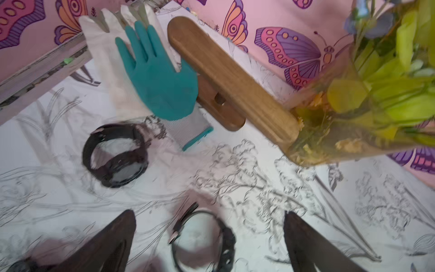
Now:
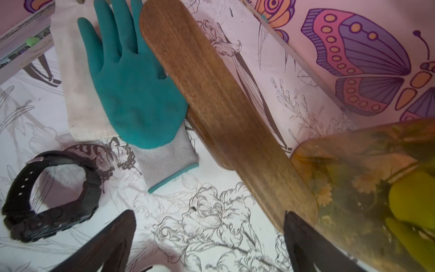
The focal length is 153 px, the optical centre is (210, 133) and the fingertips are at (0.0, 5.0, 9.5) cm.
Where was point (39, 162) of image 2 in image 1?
[99, 133]
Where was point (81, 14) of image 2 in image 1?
[115, 36]
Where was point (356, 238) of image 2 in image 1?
[322, 139]
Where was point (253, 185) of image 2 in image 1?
[258, 115]
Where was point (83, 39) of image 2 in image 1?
[118, 50]
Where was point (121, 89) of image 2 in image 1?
[150, 80]
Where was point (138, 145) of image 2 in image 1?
[168, 118]
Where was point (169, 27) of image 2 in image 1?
[187, 32]
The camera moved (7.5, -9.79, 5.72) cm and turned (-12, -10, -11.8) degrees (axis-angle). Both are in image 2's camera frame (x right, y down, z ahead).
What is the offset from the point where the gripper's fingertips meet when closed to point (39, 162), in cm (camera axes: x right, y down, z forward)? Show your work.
In image 1: (99, 133)
Lens distortion: small
Without the rotation = (99, 133) rotated by (12, 10, 11.8) degrees = (138, 83)
Disparity in x = 138 - 39 = 99 px
Pixels from centre = 138 - 210 = -72 px
Depth = (focal length * move right - pixels from centre * move ahead) / disparity = (153 * 7.5 - (-72) * 5.72) / 99 = (1147.5 - (-411.84)) / 99 = 1559.34 / 99 = 15.8 cm
Right of the camera = (x - centre x) * depth / focal length = (39 - 210) * 15.8 / 153 = -17.7 cm
Down from the camera = (y - centre y) * depth / focal length = (162 - 133) * 15.8 / 153 = 3.0 cm
Offset = (right, down, depth) - fingertips = (-17.7, 3.0, 15.8) - (0.0, 5.0, 9.5) = (-17.7, -2.0, 6.3) cm
Would the fingertips close on that exact spot? no
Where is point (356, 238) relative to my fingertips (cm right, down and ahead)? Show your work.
In image 1: (322, 139)
Lens distortion: small
Without the rotation = (322, 139) rotated by (12, 10, 11.8) degrees = (368, 135)
Disparity in y = 135 - 238 = -103 px
Pixels from centre = 135 - 133 = 2 px
Depth = (focal length * move down - pixels from centre * move ahead) / disparity = (153 * (-9.79) - 2 * 5.72) / (-103) = (-1497.87 - 11.44) / (-103) = -1509.31 / (-103) = 14.7 cm
Right of the camera ≈ 14.1 cm
Down from the camera ≈ 9.5 cm
Offset = (right, down, depth) - fingertips = (14.1, 9.5, 14.7) - (0.0, 5.0, 9.5) = (14.1, 4.5, 5.2) cm
Would the fingertips close on that exact spot? no
